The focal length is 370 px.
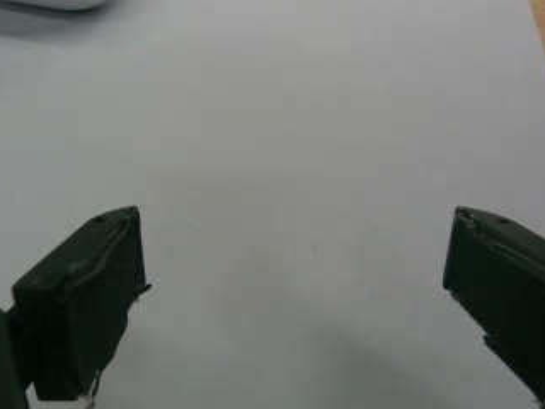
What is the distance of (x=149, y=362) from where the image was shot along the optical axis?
0.122 m

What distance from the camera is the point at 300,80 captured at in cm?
22.0

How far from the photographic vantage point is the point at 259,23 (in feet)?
0.843

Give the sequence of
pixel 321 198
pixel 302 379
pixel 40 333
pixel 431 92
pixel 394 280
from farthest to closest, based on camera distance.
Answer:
pixel 431 92, pixel 321 198, pixel 394 280, pixel 302 379, pixel 40 333

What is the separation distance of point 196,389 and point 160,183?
0.292ft

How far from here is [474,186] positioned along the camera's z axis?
0.180 m

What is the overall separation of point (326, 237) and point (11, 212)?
13.3cm

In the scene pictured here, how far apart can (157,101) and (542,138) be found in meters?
0.211

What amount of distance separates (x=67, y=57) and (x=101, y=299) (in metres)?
0.206

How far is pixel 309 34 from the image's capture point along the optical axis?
25.2 centimetres

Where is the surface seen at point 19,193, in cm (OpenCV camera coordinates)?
(-11.1, -0.5, 15.7)

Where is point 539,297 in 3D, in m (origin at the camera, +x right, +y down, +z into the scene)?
(0.049, 0.017, 0.069)

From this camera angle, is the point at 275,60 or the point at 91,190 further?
the point at 275,60

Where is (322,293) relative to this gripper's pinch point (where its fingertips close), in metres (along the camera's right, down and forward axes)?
(0.014, 0.026, 0.029)

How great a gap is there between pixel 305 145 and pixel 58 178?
0.117m

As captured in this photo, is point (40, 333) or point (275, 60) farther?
point (275, 60)

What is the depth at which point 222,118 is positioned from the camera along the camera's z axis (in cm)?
19.5

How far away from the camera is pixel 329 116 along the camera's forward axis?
0.666 feet

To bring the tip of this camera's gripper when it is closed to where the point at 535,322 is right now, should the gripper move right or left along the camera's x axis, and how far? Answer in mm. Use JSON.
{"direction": "right", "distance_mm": 44}

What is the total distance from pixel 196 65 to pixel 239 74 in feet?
0.088

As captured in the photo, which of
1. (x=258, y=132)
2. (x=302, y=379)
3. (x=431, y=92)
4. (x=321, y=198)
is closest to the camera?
(x=302, y=379)

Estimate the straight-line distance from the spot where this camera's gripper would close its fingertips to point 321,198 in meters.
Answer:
0.060

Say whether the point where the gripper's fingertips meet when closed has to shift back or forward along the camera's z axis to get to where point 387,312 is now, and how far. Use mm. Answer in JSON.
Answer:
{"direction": "forward", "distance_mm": 27}

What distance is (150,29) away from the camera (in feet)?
0.796

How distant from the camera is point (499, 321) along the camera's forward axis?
3.12 inches

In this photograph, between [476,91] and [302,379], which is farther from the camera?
[476,91]

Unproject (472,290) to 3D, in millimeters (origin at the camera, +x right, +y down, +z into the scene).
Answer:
(46, 20, 87)
